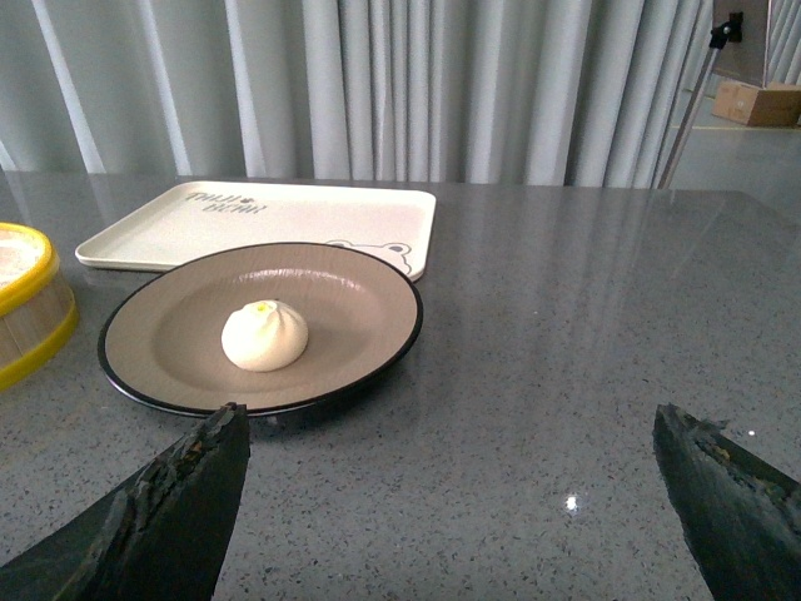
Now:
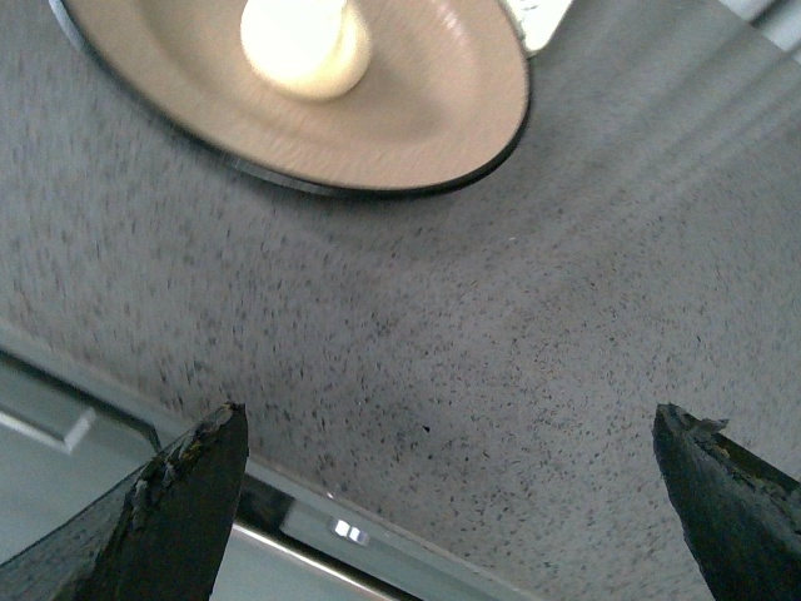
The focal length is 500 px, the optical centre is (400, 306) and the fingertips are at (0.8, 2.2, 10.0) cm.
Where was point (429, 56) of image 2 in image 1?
[348, 309]
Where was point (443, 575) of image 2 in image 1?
out of view
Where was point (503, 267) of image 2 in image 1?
[464, 406]
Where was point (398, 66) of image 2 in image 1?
[330, 324]
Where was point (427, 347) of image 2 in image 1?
[432, 483]
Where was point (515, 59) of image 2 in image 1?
[399, 280]
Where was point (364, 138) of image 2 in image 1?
[323, 370]
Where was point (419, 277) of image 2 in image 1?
[405, 441]
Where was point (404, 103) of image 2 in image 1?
[342, 341]
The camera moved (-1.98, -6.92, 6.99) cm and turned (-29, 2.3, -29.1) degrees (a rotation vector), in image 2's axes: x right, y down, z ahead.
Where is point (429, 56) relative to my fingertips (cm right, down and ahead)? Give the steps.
Match in image 1: (348, 309)
Lens distortion: small
Without the rotation = (348, 309) rotated by (29, -2.3, 29.1) degrees = (396, 7)
Disparity in y = 7 − 56 = -49 px
Pixels from centre = 7 − 306 = -299 px
Depth = (focal length × move down − pixels from centre × move ahead) ÷ disparity = (500 × (-6.92) − (-299) × 6.99) ÷ (-49) = (-3460 − (-2090.01)) ÷ (-49) = -1369.99 ÷ (-49) = 28.0 cm
Right of the camera = (x − centre x) × depth ÷ focal length = (429 − 400) × 28.0 ÷ 500 = 1.6 cm
Down from the camera = (y − centre y) × depth ÷ focal length = (56 − 306) × 28.0 ÷ 500 = -14.0 cm
From the fingertips = (right, down, depth) − fingertips = (1.6, -14.0, 28.0) − (0.8, 2.2, 10.0) = (0.8, -16.2, 18.0) cm
Is that point where the fingertips would close? no
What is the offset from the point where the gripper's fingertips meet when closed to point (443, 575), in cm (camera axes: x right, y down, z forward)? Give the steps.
Match in image 1: out of view, so can't triangulate
Depth by eye ≈ 19.9 cm
Right of the camera = (x − centre x) × depth ÷ focal length = (443 − 400) × 19.9 ÷ 500 = 1.7 cm
Down from the camera = (y − centre y) × depth ÷ focal length = (575 − 306) × 19.9 ÷ 500 = 10.7 cm
From the fingertips = (right, down, depth) − fingertips = (1.7, 10.7, 19.9) − (0.8, 2.2, 10.0) = (0.9, 8.5, 9.9) cm
Is that point where the fingertips would close? no
